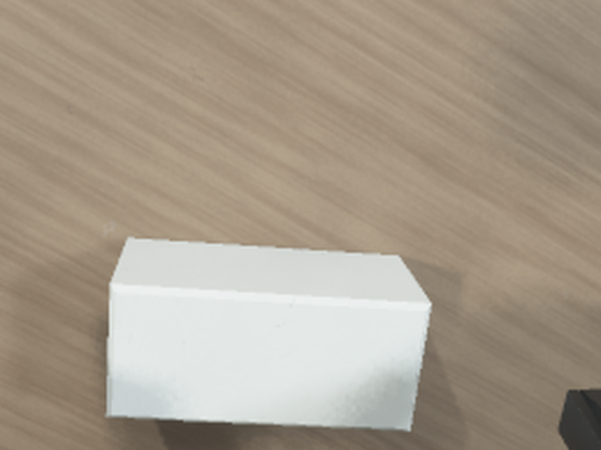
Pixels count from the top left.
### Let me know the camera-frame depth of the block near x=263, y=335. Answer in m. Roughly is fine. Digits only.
0.14

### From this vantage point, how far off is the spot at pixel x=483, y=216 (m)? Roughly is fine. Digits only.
0.16

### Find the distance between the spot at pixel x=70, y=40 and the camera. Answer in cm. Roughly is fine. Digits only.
14

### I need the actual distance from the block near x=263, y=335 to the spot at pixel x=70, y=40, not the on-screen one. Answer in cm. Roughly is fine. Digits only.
7

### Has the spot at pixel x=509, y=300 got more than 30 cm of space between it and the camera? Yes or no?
No.

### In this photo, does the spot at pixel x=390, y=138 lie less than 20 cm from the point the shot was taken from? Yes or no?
Yes.

